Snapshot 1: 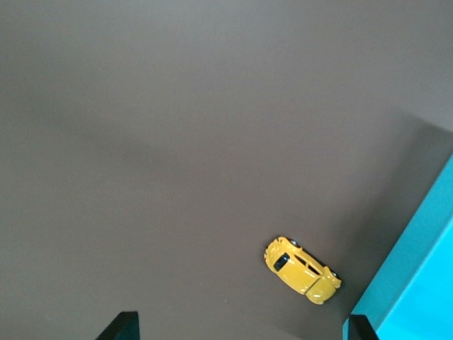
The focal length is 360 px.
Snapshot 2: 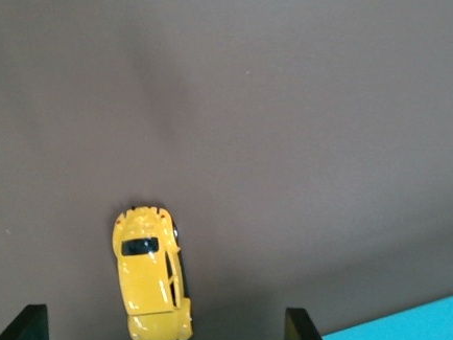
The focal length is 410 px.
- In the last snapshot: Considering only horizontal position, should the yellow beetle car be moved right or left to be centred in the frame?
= right
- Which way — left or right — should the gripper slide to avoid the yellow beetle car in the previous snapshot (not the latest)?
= left
